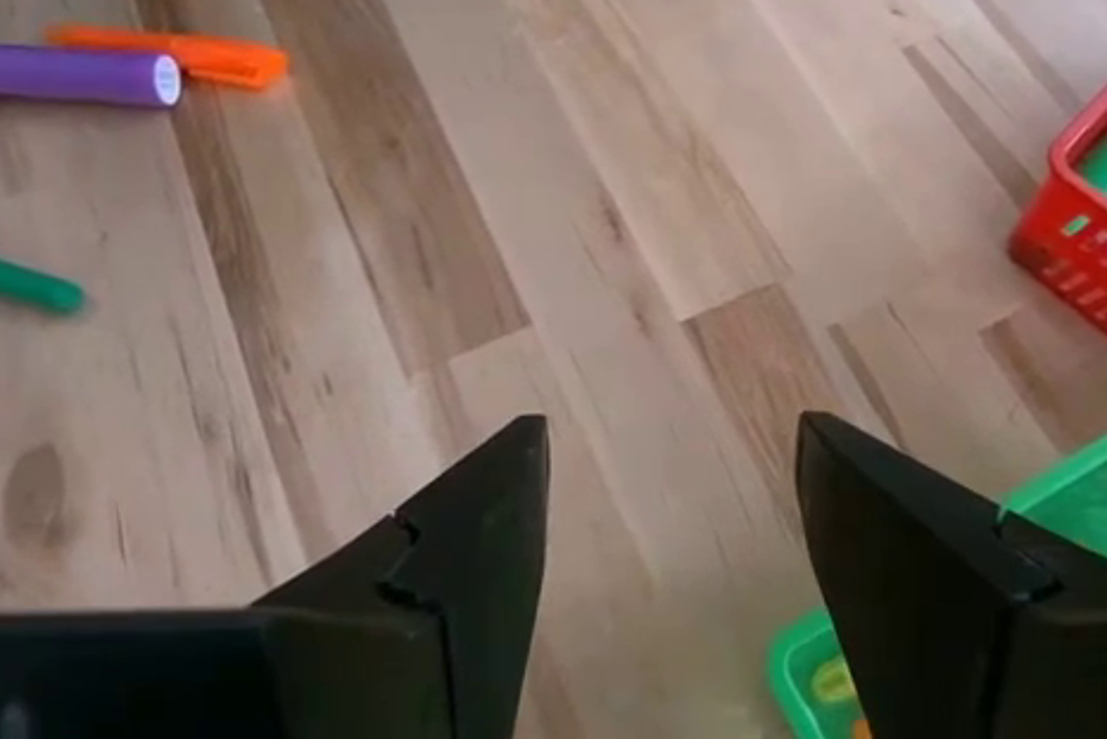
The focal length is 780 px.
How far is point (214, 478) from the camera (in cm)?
22.7
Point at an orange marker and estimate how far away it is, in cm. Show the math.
Location: (222, 60)
Opposite edges: (48, 31), (285, 71)
Span in pixels = sqrt((285 - 48)**2 + (71 - 31)**2) = 240 px
Physical span ~ 9.1 cm
Distance = focal length * physical span / span in pixels = 780 * 9.1 / 240 = 29.6 cm
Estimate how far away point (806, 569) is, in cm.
22.6
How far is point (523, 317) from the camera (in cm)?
25.2
